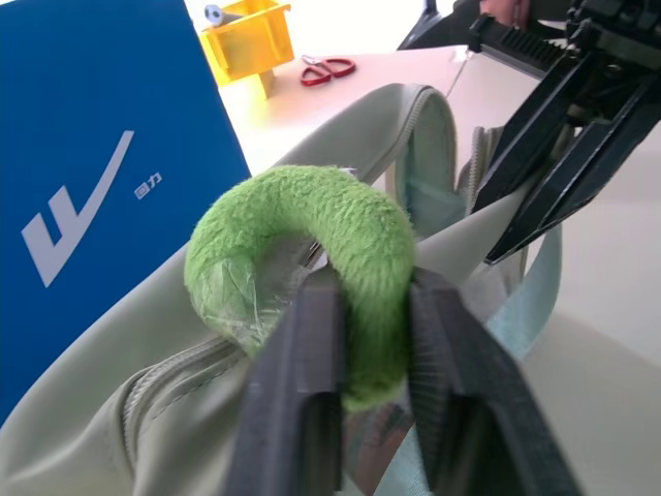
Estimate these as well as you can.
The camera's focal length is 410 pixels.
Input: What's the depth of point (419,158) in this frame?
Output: 7 in
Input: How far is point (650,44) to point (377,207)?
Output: 4 in
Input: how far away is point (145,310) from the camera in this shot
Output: 5 in
